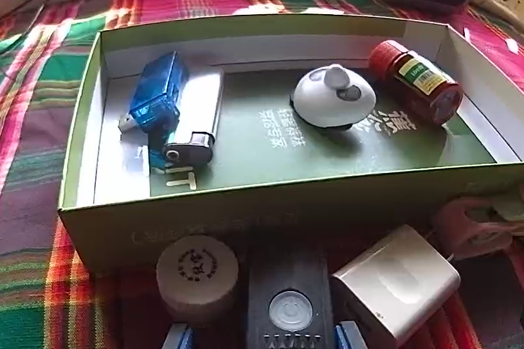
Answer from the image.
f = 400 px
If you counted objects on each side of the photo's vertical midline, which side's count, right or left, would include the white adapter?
Right

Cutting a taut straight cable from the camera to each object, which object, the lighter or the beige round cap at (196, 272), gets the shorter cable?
The beige round cap

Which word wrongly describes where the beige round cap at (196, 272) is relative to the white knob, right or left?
Right

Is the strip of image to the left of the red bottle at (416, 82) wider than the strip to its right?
Yes

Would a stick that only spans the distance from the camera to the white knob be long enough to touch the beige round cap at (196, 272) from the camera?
Yes

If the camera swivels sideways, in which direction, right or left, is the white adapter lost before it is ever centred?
Left

